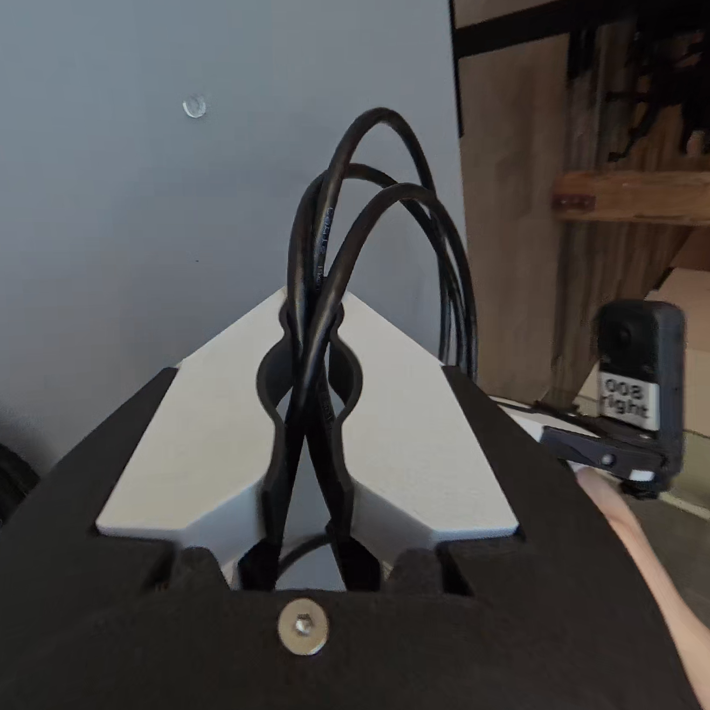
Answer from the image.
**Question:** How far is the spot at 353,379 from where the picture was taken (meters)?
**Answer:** Roughly 0.097 meters.

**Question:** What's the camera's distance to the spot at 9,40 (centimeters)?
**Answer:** Roughly 10.7 centimeters.

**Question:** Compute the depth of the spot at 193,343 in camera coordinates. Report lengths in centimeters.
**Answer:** Roughly 17.7 centimeters.

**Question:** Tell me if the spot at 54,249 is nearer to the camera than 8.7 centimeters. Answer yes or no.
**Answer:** No.

